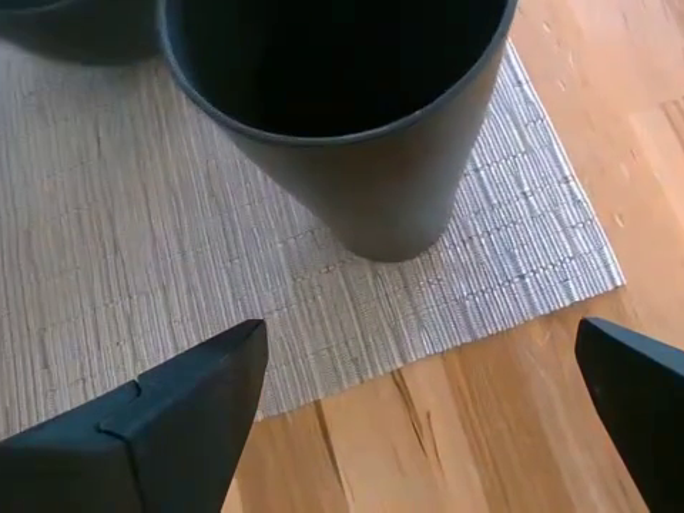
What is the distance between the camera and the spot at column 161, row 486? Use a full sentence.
The spot at column 161, row 486 has a depth from the camera of 6.7 cm.
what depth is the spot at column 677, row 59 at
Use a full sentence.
The spot at column 677, row 59 is at a depth of 20.9 cm.
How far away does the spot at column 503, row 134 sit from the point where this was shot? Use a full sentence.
In camera coordinates, the spot at column 503, row 134 has a depth of 21.7 cm.
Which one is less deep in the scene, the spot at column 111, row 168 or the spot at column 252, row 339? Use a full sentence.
Of the spot at column 111, row 168 and the spot at column 252, row 339, the lower depth value goes to the spot at column 252, row 339.
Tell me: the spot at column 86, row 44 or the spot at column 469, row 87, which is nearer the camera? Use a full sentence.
Checking the spot at column 86, row 44 against the spot at column 469, row 87, the one with less depth is the spot at column 469, row 87.
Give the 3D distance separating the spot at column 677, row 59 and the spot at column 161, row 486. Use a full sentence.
A string stretched from the spot at column 677, row 59 to the spot at column 161, row 486 would measure 27.0 cm.
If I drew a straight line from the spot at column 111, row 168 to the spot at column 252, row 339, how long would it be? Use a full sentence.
The straight-line distance between the spot at column 111, row 168 and the spot at column 252, row 339 is 20.0 cm.
